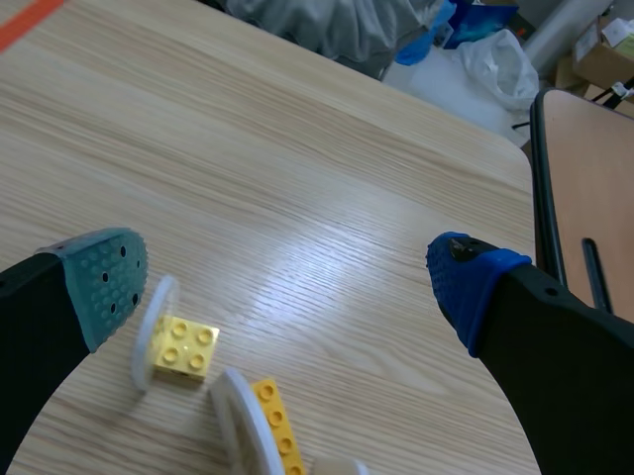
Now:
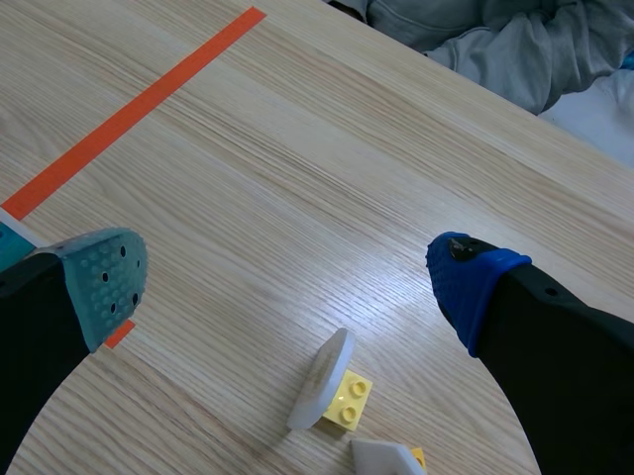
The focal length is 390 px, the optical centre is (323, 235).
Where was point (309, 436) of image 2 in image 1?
[165, 394]
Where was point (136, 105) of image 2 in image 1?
out of view
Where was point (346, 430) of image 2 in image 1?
[201, 379]
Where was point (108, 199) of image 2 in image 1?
out of view
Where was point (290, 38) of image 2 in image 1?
[110, 16]
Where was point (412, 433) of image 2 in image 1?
[269, 370]
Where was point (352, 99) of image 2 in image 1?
[183, 73]
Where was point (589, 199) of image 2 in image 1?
[415, 144]
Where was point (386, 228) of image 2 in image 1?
[228, 189]
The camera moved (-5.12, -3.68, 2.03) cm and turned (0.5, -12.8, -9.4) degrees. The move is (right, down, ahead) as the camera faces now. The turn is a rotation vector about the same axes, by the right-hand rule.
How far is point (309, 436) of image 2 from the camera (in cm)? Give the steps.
In image 1: (165, 394)
Lens distortion: small
With the camera's turn undone = (165, 394) rotated by (-0.5, 12.8, 9.4) degrees = (237, 368)
Shift in x = 237 − 309 = -72 px
Pixels from centre = 237 − 323 = -86 px
Depth = (focal length × move right − pixels from centre × move ahead) / shift = (390 × (-5.12) − (-86) × 2.03) / (-72) = (-1996.8 − (-174.58)) / (-72) = -1822.22 / (-72) = 25.3 cm
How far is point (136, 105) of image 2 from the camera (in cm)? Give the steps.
In image 1: out of view, so can't triangulate
Depth ≈ 33.2 cm
